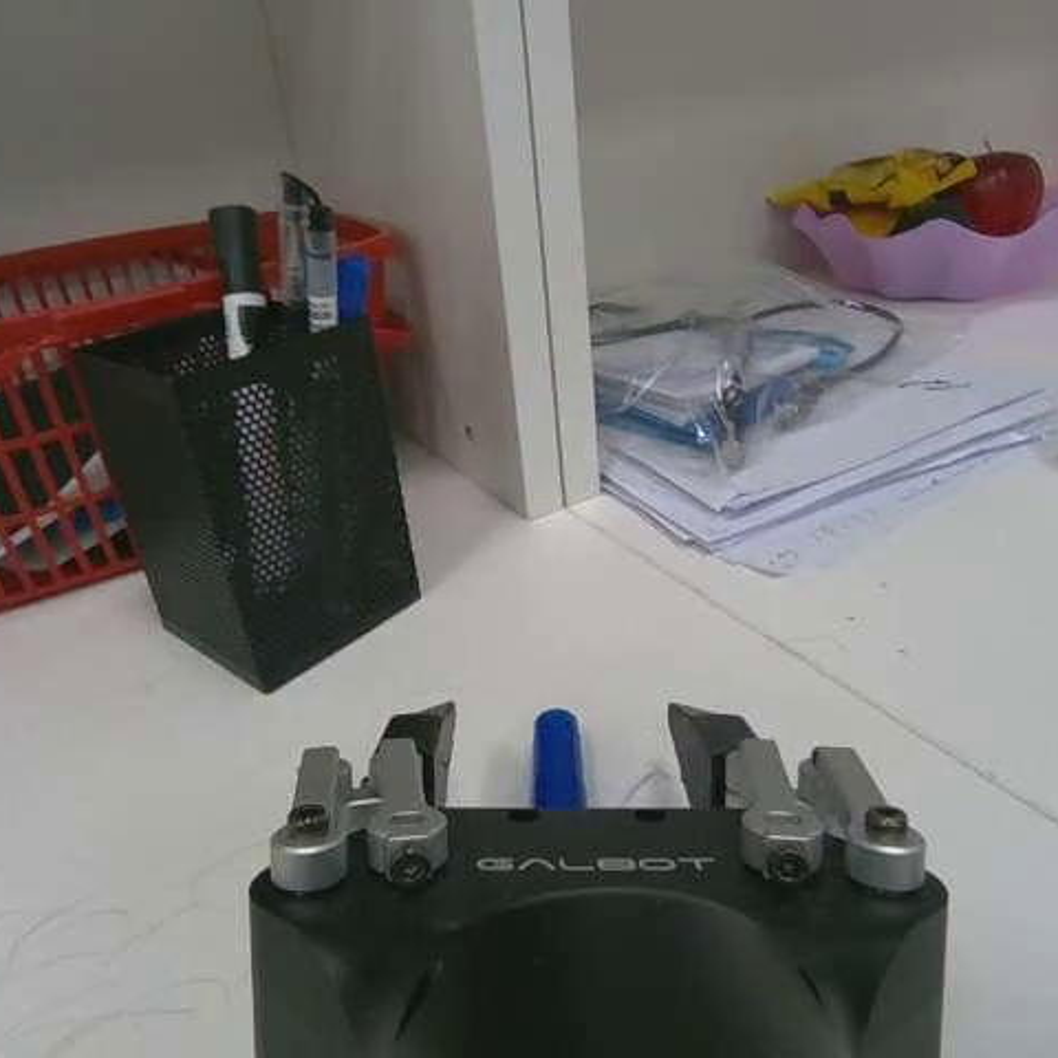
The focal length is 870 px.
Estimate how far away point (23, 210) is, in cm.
43.2
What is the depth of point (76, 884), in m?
0.223
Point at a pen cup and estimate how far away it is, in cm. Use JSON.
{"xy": [256, 499], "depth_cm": 26.3}
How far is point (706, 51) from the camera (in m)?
0.604
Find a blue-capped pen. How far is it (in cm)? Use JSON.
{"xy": [554, 754], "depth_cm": 22.7}
